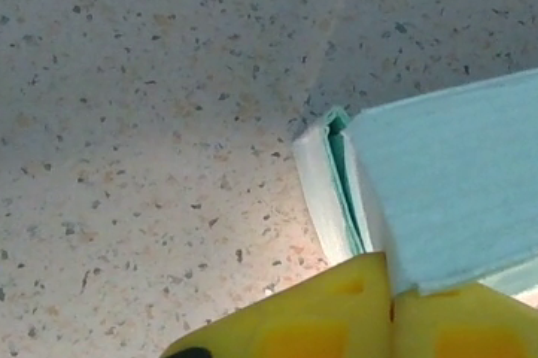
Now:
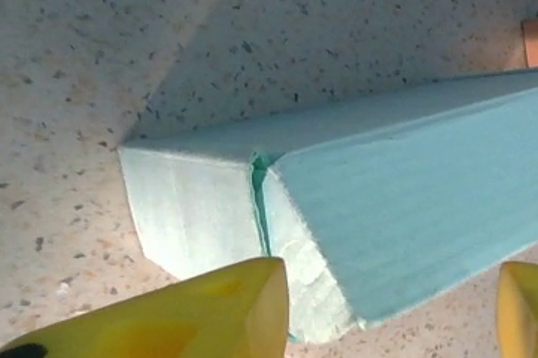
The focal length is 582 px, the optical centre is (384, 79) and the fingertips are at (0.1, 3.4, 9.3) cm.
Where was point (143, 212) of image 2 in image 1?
[316, 214]
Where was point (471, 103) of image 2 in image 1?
out of view
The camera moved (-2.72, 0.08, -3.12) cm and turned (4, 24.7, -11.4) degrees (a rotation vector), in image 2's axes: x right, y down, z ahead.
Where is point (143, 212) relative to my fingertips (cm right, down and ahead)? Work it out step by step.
Match in image 1: (316, 214)
Lens distortion: small
Without the rotation = (316, 214) rotated by (-4, -24.7, 11.4) degrees = (-12, 238)
Disparity in x = -12 − 143 = -155 px
Pixels from centre = -12 − 384 = -396 px
Depth = (focal length × move right − pixels from centre × move ahead) / disparity = (582 × (-2.72) − (-396) × (-3.12)) / (-155) = (-1583.04 − 1235.52) / (-155) = -2818.56 / (-155) = 18.2 cm
Right of the camera = (x − centre x) × depth / focal length = (143 − 384) × 18.2 / 582 = -7.5 cm
Down from the camera = (y − centre y) × depth / focal length = (212 − 79) × 18.2 / 582 = 4.2 cm
From the fingertips = (right, down, depth) − fingertips = (-7.5, 4.2, 18.2) − (0.1, 3.4, 9.3) = (-7.6, 0.8, 8.9) cm
If I closed now, would that point be between the fingertips? no
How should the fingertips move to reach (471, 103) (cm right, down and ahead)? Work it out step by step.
Match in image 1: out of view, so can't triangulate
Estimated depth ≈ 15.9 cm
Right of the camera = (x − centre x) × depth / focal length = (471 − 384) × 15.9 / 582 = 2.4 cm
Down from the camera = (y − centre y) × depth / focal length = (103 − 79) × 15.9 / 582 = 0.7 cm
From the fingertips = (right, down, depth) − fingertips = (2.4, 0.7, 15.9) − (0.1, 3.4, 9.3) = (2.3, -2.7, 6.6) cm
If I closed now, would that point be between the fingertips? no
